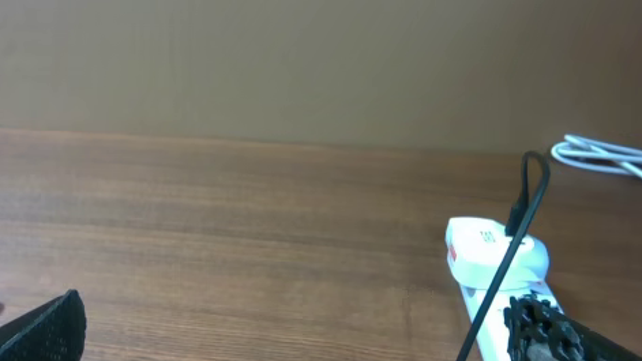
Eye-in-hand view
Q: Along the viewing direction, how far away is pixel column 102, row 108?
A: 0.628 m
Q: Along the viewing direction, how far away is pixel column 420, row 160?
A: 0.608 m
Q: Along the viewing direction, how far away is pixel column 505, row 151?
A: 0.644 m
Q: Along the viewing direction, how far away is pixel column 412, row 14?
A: 0.555 m
